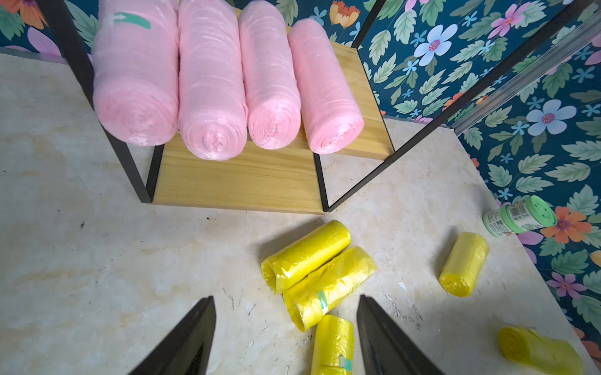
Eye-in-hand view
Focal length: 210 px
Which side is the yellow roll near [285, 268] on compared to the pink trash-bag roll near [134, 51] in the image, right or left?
Right
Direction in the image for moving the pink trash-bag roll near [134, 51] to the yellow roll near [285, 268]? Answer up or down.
Down
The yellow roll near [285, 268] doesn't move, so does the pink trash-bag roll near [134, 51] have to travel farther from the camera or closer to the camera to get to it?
Farther
